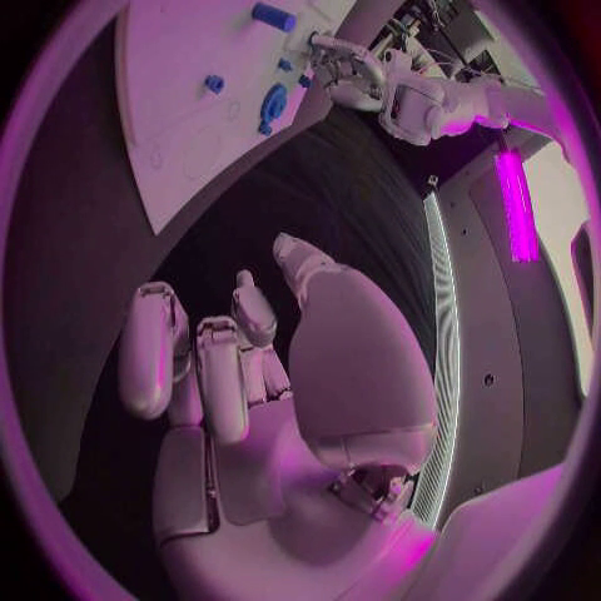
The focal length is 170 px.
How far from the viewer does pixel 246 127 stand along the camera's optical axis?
207 millimetres

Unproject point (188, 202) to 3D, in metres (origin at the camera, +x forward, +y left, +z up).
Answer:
(0.211, 0.163, 0.119)

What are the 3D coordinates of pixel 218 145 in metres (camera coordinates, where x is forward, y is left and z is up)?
(0.182, 0.106, 0.170)

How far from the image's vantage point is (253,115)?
20.1 centimetres

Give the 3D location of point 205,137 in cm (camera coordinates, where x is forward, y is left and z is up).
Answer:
(14.9, 10.6, 15.5)

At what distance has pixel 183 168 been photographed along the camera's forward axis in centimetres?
14.9

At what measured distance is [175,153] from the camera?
12.4 cm

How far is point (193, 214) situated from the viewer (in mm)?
241

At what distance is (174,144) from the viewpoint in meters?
0.115

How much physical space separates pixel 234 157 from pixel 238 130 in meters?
0.046

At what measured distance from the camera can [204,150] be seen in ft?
0.536

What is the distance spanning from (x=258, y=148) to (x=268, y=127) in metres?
0.079

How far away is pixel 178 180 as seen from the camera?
0.505 ft

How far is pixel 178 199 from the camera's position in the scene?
174 millimetres
